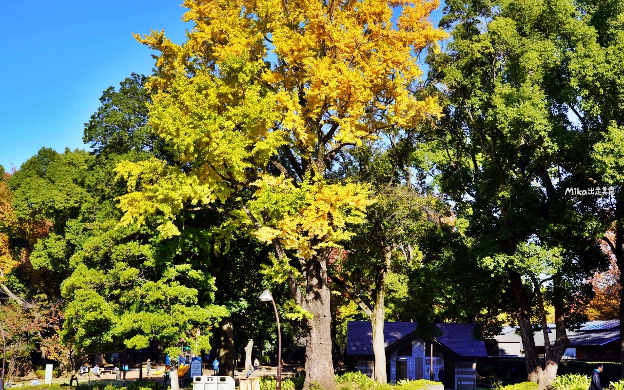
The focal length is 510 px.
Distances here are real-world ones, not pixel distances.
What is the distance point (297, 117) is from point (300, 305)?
270 inches

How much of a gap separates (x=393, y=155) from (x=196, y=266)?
10.7m

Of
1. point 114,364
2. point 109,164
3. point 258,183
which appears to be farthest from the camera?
point 114,364

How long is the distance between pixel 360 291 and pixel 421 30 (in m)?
19.1

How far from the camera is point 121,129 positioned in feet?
87.5

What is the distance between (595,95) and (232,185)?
12972 mm

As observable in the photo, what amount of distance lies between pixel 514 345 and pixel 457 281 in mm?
24834

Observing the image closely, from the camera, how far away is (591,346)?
1229 inches

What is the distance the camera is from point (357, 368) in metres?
30.6

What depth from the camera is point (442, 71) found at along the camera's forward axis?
73.8ft

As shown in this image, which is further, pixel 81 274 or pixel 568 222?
pixel 81 274

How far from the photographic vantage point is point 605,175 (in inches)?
610

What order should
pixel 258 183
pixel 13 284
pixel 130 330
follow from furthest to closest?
pixel 13 284, pixel 130 330, pixel 258 183

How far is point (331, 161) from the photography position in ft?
76.3

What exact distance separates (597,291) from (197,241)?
28250 mm

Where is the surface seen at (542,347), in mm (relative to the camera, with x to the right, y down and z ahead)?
(16637, 10980, 36531)

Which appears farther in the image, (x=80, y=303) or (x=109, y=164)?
(x=109, y=164)

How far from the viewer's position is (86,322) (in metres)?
20.6

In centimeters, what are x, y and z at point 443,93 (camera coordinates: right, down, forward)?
(586, -452, 2253)

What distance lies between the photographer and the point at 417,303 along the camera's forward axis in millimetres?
25578

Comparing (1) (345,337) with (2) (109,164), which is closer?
(2) (109,164)

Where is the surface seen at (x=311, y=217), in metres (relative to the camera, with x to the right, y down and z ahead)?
(-0.02, 0.74, 16.94)

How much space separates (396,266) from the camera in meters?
27.2
